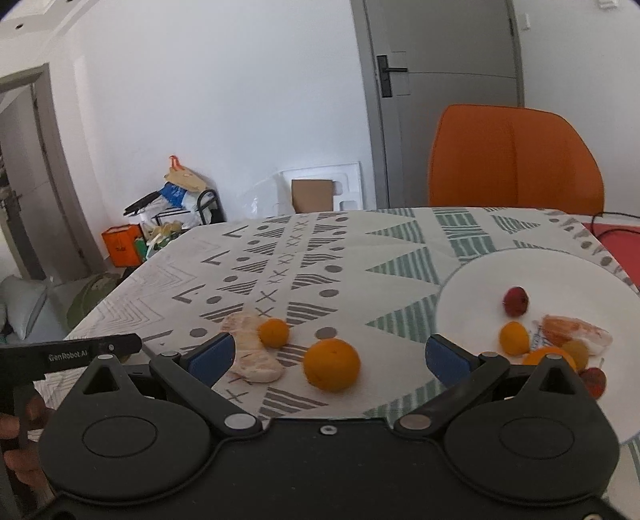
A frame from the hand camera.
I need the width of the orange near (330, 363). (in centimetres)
Something like 3.8 centimetres.
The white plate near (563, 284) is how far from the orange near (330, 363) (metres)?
About 0.219 metres apart.
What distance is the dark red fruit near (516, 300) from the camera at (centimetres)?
The depth is 20.8 centimetres.
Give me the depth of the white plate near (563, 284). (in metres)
0.210 metres.
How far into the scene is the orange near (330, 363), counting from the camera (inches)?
The depth is 7.3 inches.
